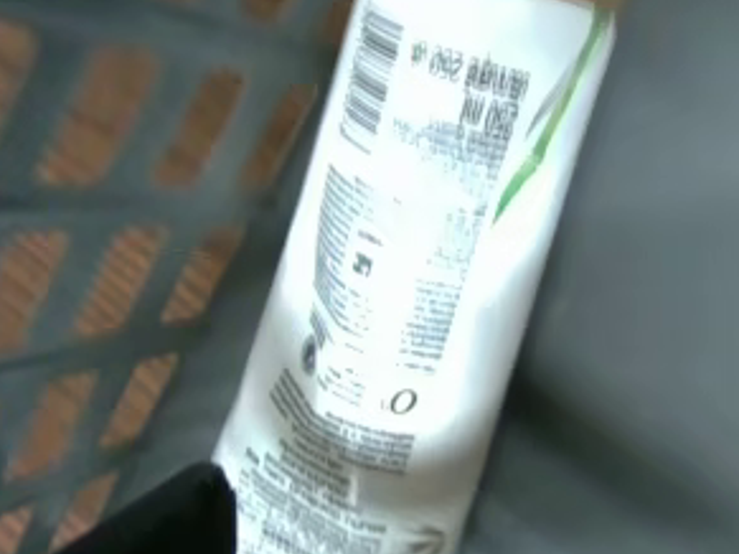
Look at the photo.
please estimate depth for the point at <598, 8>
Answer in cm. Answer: 15.2 centimeters
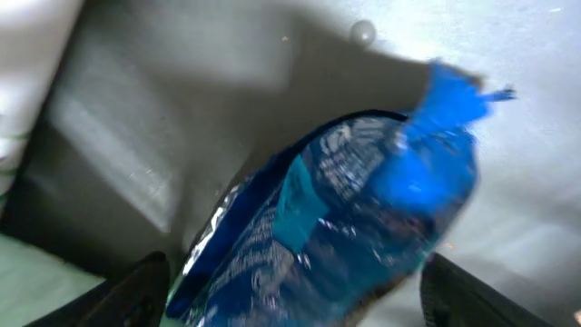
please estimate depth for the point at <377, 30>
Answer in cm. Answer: 7.7 centimeters
